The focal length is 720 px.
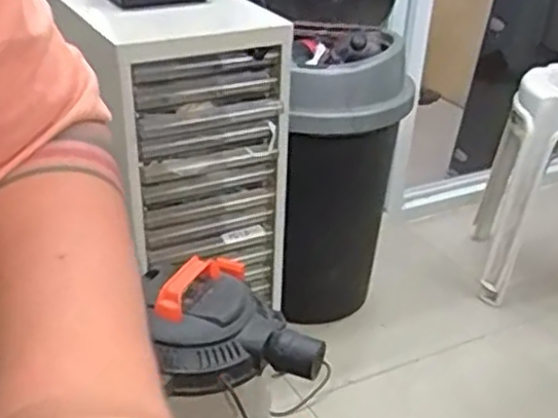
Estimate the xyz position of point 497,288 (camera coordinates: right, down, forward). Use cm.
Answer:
(52.5, 19.6, 175.0)

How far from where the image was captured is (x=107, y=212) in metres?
0.34

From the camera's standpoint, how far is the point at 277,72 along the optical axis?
1177 mm

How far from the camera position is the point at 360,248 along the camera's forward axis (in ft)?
4.99

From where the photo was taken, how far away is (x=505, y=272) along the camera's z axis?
5.774 ft

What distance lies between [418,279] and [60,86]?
1.69 metres

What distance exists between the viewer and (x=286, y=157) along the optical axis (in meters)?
1.25

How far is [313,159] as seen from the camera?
1.46m

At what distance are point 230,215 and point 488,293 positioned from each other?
0.79m

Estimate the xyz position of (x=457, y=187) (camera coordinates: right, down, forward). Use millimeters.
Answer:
(505, -52, 2095)

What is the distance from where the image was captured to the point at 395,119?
1.47m

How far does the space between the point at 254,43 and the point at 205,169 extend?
0.711 feet

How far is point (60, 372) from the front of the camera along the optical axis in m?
0.22

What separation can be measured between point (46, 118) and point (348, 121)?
1.07 m

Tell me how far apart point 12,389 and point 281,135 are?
1.03 meters

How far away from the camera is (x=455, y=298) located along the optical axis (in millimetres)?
1808

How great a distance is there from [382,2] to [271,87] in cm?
44.1

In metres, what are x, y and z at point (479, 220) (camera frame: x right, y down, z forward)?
(0.526, 0.038, 1.938)
